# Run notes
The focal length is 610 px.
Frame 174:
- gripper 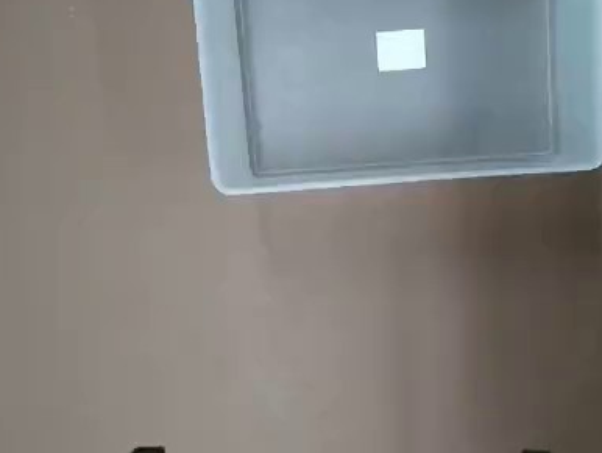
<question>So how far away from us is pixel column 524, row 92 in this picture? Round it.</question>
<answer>Its depth is about 0.57 m.</answer>
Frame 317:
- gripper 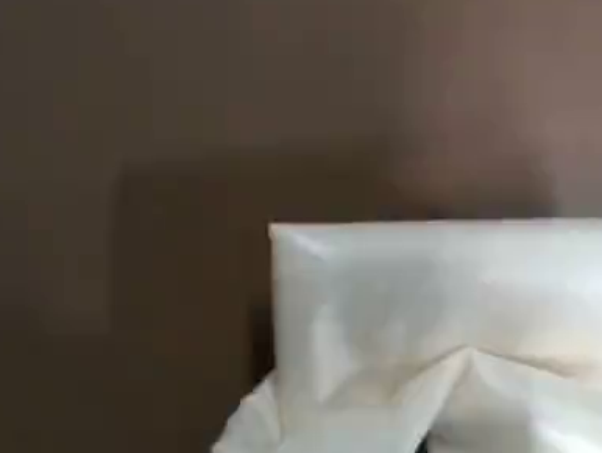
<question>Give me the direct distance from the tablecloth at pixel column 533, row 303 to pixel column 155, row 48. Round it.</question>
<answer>Roughly 0.11 m in a straight line.</answer>
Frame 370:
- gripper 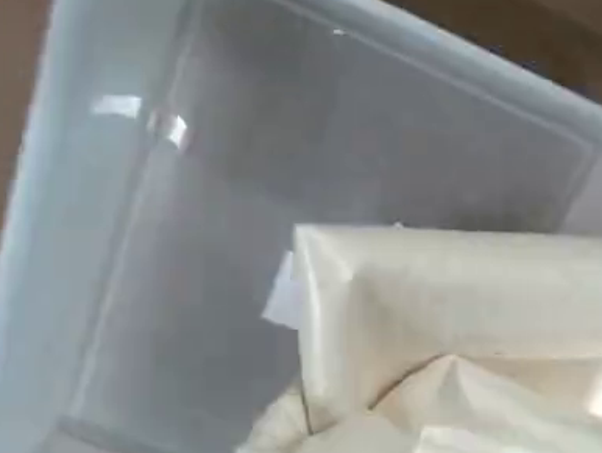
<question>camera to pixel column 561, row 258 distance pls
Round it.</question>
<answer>Its depth is about 0.16 m.</answer>
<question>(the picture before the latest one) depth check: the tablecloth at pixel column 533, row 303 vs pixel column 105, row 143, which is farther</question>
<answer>The farther one is the tablecloth at pixel column 533, row 303.</answer>
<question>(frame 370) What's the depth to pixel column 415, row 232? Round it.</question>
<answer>Depth: 0.17 m.</answer>
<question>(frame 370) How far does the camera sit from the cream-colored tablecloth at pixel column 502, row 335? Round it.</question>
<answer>Depth: 0.16 m.</answer>
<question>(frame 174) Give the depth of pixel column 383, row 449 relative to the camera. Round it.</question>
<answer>0.61 m from the camera.</answer>
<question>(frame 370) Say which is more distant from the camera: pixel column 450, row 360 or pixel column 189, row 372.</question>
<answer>Farther: pixel column 189, row 372</answer>
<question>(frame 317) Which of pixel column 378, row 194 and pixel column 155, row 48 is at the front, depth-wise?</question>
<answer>Pixel column 155, row 48 is closer to the camera.</answer>
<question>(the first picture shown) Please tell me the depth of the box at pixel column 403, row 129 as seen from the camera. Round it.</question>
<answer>It's roughly 0.59 m from the lens.</answer>
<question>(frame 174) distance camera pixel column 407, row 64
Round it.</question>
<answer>Close to 0.58 m.</answer>
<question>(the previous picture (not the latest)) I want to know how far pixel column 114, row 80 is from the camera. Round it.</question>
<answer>0.13 m, roughly.</answer>
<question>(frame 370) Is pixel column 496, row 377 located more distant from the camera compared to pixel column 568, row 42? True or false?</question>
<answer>false</answer>
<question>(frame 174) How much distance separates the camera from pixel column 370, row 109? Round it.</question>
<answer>Roughly 0.59 m.</answer>
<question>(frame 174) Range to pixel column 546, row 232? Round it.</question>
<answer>About 0.57 m.</answer>
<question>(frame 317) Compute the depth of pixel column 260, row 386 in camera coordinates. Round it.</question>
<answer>It's roughly 0.15 m from the lens.</answer>
